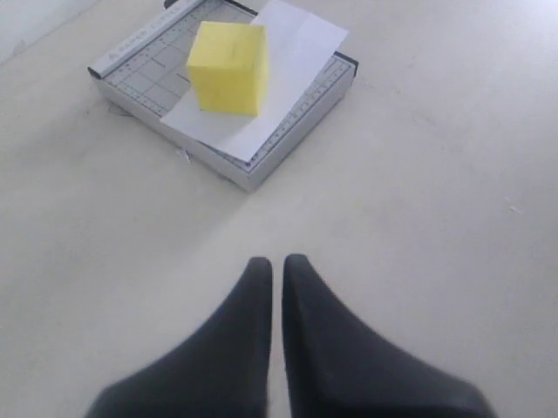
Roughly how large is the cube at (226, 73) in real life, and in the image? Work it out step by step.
Real size ≈ 7.9 cm
Opposite edges: (222, 112), (232, 22)
Size in pixels = √((232 - 222)² + (112 - 22)²) = 91 px
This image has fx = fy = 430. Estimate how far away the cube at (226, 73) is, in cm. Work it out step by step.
Distance = focal length · real size / size in pixels = 430 · 7.9 / 91 = 37.3 cm
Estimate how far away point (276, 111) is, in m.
0.398
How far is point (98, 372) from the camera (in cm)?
33.4
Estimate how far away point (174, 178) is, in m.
0.415
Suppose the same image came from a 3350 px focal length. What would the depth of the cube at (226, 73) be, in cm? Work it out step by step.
Distance = focal length · real size / size in pixels = 3350 · 7.9 / 91 = 290.8 cm
